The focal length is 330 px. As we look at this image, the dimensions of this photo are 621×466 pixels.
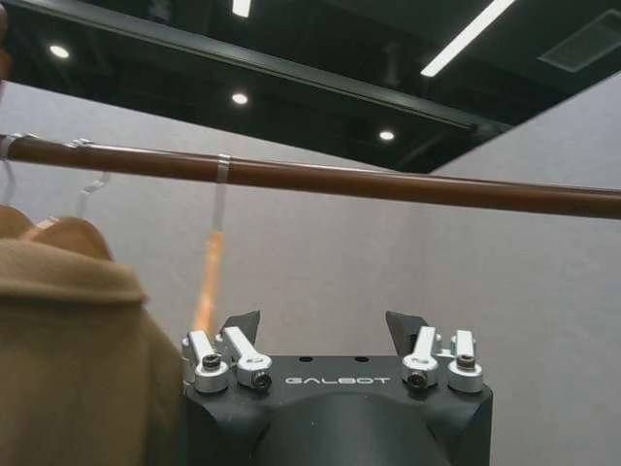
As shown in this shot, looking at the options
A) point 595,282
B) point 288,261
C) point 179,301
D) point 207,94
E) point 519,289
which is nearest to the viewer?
point 595,282

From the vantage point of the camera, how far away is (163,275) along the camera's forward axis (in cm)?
133.1

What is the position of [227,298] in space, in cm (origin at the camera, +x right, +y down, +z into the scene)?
(-34.3, 28.2, 141.7)

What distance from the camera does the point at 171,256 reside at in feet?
4.440

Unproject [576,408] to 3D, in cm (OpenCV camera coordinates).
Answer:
(70.3, 46.2, 86.6)

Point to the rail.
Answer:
(388,183)

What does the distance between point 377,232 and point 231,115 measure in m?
1.948

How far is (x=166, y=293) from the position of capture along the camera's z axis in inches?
52.10

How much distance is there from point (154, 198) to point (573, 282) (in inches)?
57.62

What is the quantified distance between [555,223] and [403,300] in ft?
2.425

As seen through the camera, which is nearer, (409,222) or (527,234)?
(527,234)

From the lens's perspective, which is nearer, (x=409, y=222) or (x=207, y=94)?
(x=409, y=222)

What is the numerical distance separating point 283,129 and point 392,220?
176.1 centimetres

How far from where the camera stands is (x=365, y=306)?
5.328ft

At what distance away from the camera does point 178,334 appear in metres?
1.304

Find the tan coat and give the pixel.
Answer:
(78,340)

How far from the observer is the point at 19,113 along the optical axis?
137.7cm

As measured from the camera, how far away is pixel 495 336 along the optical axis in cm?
111.1

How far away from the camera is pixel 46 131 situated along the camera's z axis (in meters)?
1.389
